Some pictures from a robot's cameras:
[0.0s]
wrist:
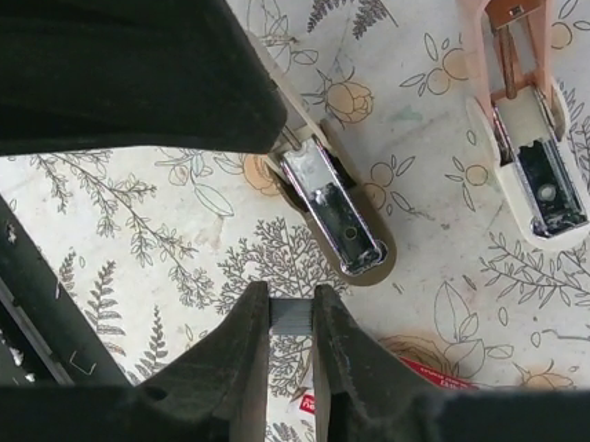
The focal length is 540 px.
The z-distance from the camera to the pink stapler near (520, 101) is 18.5 cm.
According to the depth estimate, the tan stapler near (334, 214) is 20.3 cm from the camera.
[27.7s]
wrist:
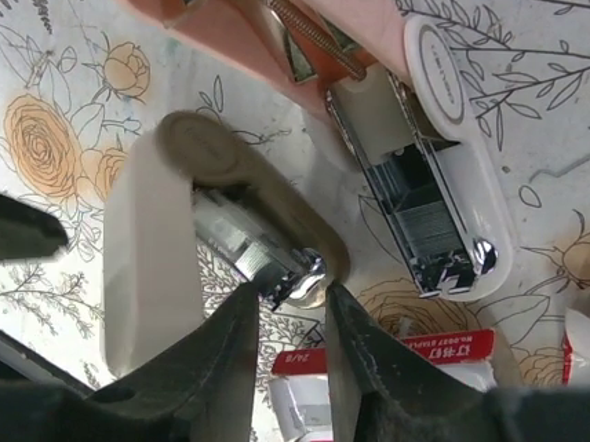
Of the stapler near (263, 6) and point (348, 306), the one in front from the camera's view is the stapler near (263, 6).
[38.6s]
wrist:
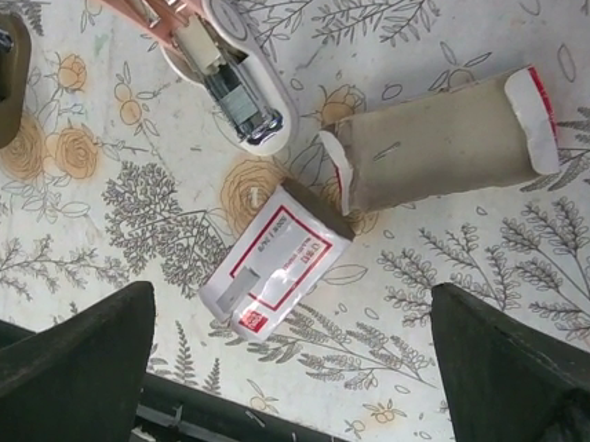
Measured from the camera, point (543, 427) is 8.1 cm away.
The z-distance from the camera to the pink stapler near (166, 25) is 21.0 cm.
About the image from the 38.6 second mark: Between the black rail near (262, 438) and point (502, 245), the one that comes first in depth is point (502, 245).
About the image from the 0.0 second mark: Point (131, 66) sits 9.3 cm from the camera.
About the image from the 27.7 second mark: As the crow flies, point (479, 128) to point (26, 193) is 17.5 cm.
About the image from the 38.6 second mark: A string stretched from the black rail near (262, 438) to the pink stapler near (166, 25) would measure 21.4 cm.
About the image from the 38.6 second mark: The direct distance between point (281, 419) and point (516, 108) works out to 19.5 cm.
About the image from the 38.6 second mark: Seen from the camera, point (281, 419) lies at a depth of 28.5 cm.
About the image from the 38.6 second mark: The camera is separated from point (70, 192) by 28.5 cm.
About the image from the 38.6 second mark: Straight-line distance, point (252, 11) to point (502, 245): 13.6 cm.
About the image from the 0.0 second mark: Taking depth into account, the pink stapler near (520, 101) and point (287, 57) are 9.1 cm apart.
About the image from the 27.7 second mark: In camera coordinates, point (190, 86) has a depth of 15.6 cm.
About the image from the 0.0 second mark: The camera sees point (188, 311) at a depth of 23.9 cm.
